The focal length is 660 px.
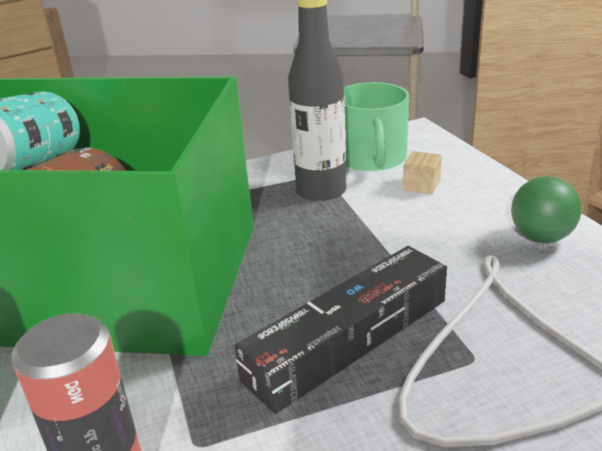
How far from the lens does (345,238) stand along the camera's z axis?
0.692 meters

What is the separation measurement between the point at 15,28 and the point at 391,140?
69.99 inches

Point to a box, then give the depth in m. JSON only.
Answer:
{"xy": [339, 327], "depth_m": 0.513}

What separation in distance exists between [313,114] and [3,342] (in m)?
0.370

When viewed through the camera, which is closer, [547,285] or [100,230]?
[100,230]

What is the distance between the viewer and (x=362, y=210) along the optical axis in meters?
0.739

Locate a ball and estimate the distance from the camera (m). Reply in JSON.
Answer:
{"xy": [546, 209], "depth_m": 0.624}

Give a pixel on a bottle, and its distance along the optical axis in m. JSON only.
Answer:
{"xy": [317, 108], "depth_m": 0.702}

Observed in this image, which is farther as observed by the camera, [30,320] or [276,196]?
[276,196]

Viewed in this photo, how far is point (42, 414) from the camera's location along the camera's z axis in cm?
37.6

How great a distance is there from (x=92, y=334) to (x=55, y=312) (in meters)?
0.188

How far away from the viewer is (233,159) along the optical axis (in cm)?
62.6

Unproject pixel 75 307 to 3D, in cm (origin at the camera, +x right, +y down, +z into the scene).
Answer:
(-18.3, 6.7, 54.3)

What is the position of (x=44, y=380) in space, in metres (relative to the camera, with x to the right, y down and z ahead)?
(-0.138, 0.083, 0.359)

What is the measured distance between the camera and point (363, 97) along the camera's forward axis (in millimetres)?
859

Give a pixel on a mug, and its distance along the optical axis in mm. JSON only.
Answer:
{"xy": [375, 125], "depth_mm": 765}

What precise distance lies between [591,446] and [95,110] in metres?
0.529

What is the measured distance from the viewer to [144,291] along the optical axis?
0.524 meters

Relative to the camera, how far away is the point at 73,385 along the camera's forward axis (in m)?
0.365

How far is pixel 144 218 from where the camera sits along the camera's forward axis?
1.598 ft

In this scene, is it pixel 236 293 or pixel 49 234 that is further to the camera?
pixel 236 293
